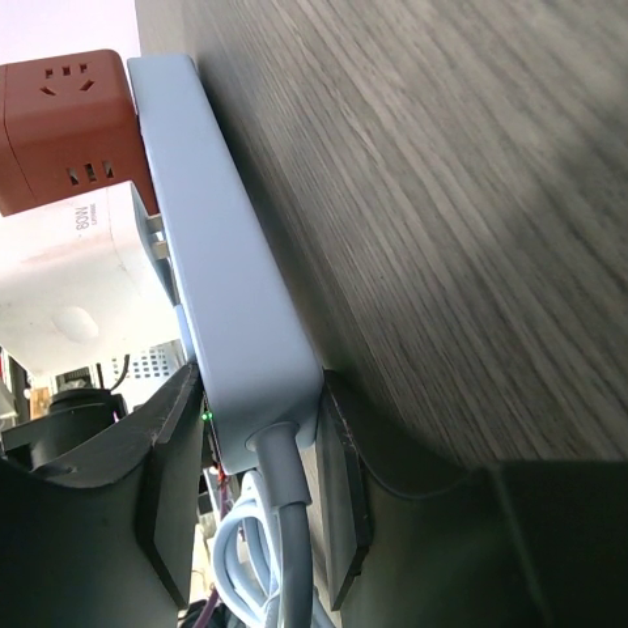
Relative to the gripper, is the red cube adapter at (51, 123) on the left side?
yes

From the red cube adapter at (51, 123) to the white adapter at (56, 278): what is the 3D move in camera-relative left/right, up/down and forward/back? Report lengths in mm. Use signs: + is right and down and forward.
[14, 54, -29]

